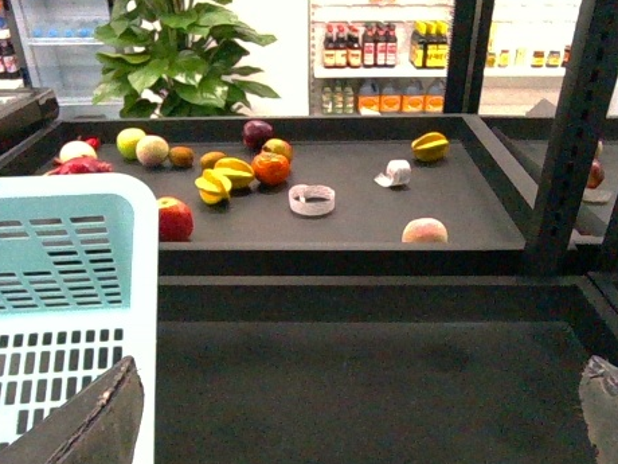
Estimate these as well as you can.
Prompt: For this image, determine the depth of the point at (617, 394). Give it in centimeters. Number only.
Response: 8.7

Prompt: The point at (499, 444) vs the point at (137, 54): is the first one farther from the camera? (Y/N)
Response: N

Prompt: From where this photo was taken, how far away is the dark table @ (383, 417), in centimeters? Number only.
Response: 64.5

